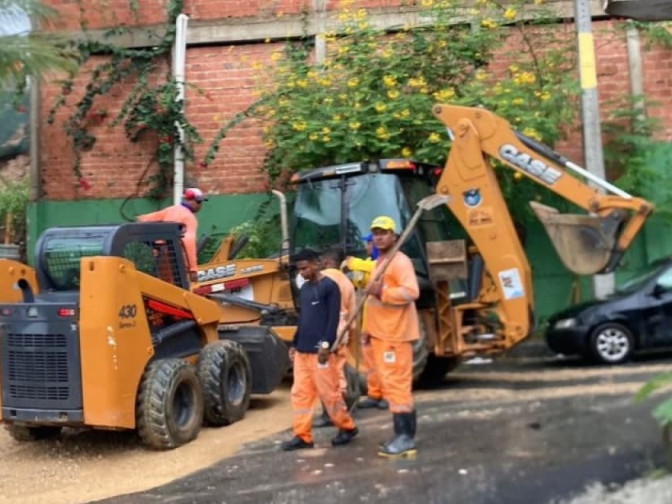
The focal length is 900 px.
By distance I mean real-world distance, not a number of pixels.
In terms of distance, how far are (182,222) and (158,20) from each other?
6.66 metres

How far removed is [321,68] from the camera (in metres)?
13.3

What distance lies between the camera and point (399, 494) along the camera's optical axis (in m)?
5.81

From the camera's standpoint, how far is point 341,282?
26.2 ft

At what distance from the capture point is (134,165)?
14929 millimetres

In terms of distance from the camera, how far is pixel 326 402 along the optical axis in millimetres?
7318

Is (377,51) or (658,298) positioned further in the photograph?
(377,51)

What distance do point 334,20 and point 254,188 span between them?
9.72ft

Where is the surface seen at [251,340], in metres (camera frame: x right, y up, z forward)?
(-0.88, -0.93, 9.39)

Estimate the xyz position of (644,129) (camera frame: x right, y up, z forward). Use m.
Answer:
(4.52, 1.80, 13.45)

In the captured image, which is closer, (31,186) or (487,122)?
(487,122)

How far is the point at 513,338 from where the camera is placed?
9060 millimetres

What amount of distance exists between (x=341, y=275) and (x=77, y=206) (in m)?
8.34

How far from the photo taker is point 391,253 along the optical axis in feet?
23.3

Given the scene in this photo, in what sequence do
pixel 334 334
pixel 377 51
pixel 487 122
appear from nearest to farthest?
pixel 334 334
pixel 487 122
pixel 377 51

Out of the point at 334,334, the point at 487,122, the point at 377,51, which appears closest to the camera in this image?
the point at 334,334

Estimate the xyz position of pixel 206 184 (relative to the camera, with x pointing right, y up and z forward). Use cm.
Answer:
(-213, 112, 1477)

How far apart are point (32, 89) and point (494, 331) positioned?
941 centimetres

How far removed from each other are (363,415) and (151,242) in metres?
2.63

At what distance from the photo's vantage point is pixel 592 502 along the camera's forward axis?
5046 mm

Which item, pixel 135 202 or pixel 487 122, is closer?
pixel 487 122

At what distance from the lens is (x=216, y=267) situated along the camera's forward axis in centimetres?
1098

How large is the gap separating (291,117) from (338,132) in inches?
35.6
